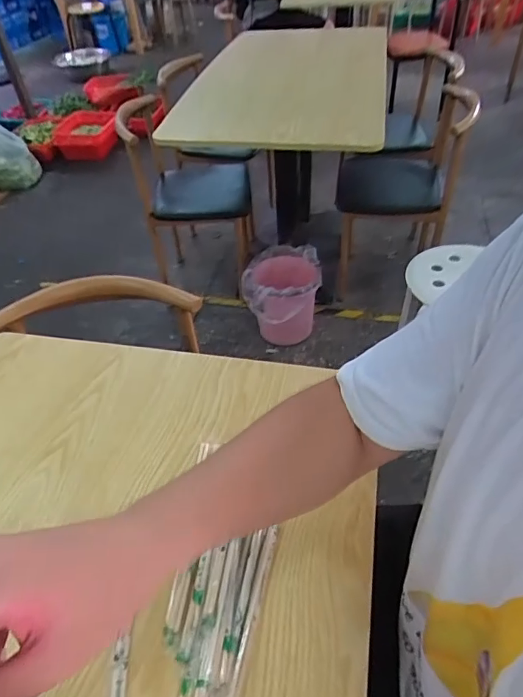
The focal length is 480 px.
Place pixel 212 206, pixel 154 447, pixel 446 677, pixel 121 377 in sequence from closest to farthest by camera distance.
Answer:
1. pixel 446 677
2. pixel 154 447
3. pixel 121 377
4. pixel 212 206

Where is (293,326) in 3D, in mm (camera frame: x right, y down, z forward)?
(105, -73, 1577)

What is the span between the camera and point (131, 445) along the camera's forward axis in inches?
22.48

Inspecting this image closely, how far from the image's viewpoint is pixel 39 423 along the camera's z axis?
0.61 metres

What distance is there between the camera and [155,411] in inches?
24.15

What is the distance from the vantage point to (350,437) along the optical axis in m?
0.42

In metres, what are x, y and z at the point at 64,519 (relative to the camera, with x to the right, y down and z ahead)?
(-0.212, 0.184, 0.519)

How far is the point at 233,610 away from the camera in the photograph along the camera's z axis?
41.7cm

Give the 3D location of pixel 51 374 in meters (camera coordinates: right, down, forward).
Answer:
(-0.296, 0.036, 0.679)

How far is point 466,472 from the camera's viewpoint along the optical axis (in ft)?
1.07

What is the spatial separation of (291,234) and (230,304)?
39.6cm

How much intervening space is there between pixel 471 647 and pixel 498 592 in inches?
3.10

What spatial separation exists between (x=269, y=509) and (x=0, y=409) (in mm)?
440

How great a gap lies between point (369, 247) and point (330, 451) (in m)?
1.63

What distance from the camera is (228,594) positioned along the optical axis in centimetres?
42.5

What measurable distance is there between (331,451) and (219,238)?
71.61 inches

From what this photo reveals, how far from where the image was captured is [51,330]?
5.757 feet

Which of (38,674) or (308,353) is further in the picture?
(308,353)

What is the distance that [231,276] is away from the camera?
210.0 centimetres

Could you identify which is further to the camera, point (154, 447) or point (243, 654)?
point (154, 447)

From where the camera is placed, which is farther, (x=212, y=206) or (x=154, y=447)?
(x=212, y=206)

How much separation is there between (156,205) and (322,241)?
642mm

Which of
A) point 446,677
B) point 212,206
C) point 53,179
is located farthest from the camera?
point 53,179
